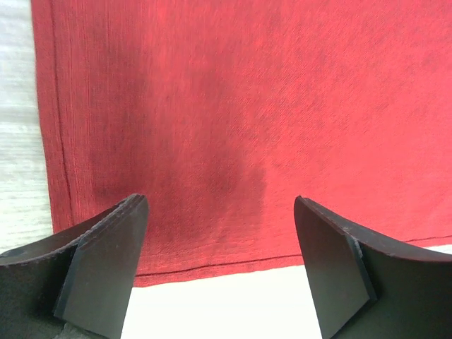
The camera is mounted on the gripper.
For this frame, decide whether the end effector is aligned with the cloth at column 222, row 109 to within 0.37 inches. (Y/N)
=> N
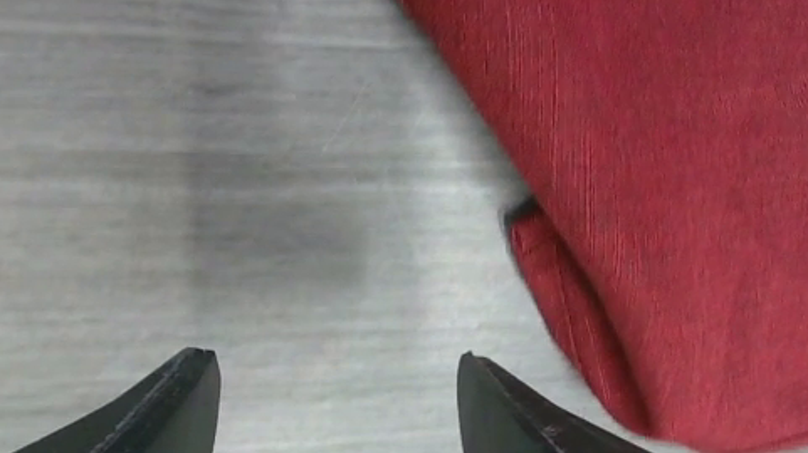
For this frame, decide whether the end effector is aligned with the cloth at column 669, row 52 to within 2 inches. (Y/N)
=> N
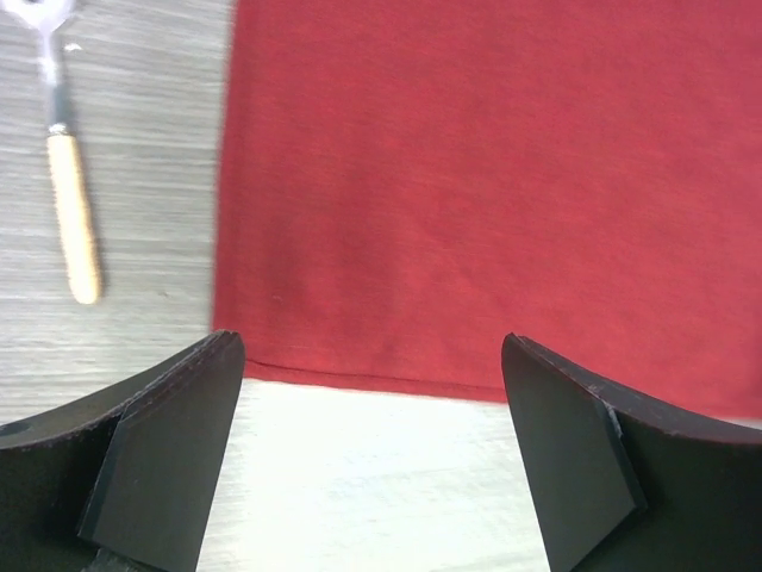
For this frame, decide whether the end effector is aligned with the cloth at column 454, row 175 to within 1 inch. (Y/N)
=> N
